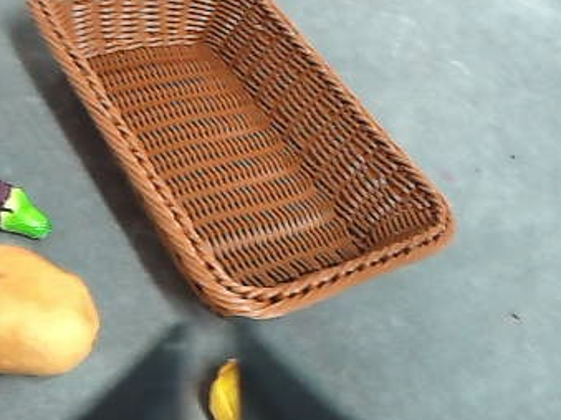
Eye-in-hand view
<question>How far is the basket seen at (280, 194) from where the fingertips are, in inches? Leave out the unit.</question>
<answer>16.2</answer>
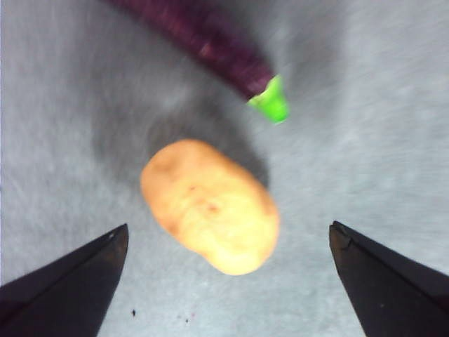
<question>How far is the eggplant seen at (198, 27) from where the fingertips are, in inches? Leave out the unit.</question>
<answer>4.9</answer>
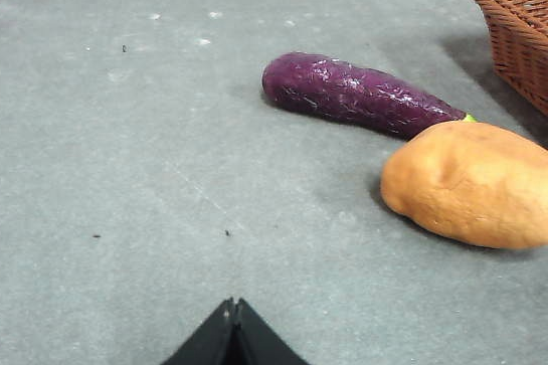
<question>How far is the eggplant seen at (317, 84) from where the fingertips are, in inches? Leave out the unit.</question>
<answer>9.4</answer>
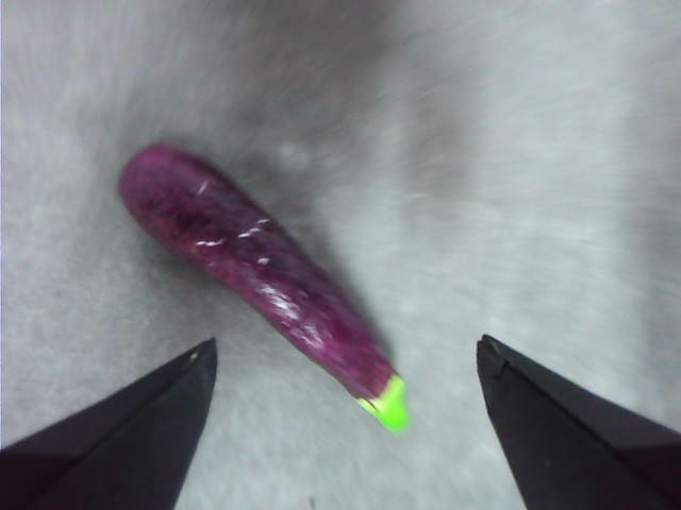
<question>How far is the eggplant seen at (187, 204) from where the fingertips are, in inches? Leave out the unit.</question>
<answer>4.3</answer>
